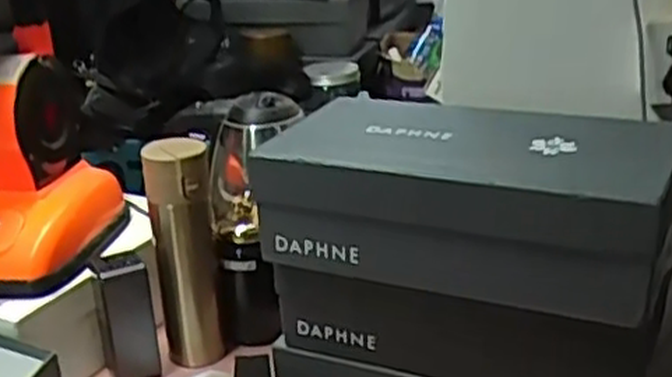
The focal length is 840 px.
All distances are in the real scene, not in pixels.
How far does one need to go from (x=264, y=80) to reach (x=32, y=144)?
457 millimetres

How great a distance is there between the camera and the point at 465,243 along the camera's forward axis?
23.04 inches

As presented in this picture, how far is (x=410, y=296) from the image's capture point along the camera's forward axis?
63.3 centimetres

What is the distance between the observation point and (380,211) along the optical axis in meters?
0.601

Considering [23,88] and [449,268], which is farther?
[23,88]

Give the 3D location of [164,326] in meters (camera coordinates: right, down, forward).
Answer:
(-0.184, 0.147, 0.884)

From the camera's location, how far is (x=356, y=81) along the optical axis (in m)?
1.276

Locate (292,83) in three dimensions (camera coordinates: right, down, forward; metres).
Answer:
(-0.063, -0.152, 1.222)

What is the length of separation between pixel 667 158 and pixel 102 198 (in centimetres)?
61.8

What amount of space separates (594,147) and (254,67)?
68.4 centimetres

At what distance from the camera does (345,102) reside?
28.84 inches

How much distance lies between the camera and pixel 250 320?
0.909 m

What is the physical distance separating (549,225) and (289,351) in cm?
28.1

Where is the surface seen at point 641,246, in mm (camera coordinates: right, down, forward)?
(190, 36, 530)

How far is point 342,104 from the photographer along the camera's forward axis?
2.413ft

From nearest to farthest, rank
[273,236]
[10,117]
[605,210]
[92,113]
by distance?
[605,210] < [273,236] < [10,117] < [92,113]

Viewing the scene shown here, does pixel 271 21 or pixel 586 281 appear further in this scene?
pixel 271 21

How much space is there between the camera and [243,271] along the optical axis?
863mm

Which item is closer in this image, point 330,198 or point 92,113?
point 330,198

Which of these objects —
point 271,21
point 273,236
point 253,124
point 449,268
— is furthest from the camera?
point 271,21

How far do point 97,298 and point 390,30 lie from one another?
0.837 metres

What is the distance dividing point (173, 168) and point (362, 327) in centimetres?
24.3

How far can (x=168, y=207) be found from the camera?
81.0 centimetres
